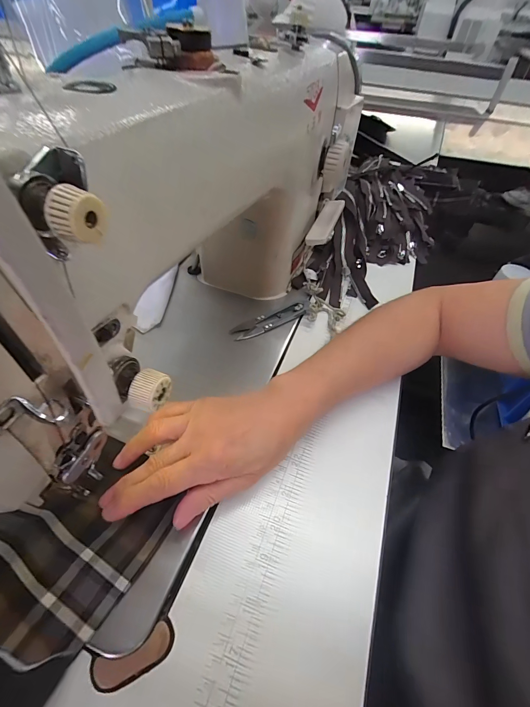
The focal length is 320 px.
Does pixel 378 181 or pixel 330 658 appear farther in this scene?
pixel 378 181

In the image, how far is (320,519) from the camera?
0.238 m

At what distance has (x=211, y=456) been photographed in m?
0.215

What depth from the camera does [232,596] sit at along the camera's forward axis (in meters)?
0.205

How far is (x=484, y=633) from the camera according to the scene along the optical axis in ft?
0.603

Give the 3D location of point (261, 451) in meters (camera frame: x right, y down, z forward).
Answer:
(-0.003, 0.069, 0.229)

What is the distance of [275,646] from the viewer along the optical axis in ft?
0.627

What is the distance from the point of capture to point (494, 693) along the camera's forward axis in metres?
0.168

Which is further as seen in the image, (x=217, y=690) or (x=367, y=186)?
(x=367, y=186)

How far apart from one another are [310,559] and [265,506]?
4.5 cm

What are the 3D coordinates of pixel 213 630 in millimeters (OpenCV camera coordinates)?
(-31, 166, 194)

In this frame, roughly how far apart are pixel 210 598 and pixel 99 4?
82.5 centimetres

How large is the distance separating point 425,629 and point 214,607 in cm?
15.6

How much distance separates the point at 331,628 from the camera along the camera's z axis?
19.8cm

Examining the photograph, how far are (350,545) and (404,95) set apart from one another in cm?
102.9

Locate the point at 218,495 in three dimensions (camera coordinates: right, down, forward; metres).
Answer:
(-0.032, 0.098, 0.223)

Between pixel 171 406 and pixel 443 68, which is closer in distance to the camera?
pixel 171 406

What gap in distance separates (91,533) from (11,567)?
1.71 inches

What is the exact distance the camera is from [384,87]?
826 millimetres

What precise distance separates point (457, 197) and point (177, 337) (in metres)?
0.641

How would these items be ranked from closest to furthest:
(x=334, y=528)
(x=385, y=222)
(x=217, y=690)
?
1. (x=217, y=690)
2. (x=334, y=528)
3. (x=385, y=222)

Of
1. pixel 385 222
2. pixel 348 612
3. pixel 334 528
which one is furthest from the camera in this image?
pixel 385 222

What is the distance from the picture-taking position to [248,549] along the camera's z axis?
22.3 centimetres
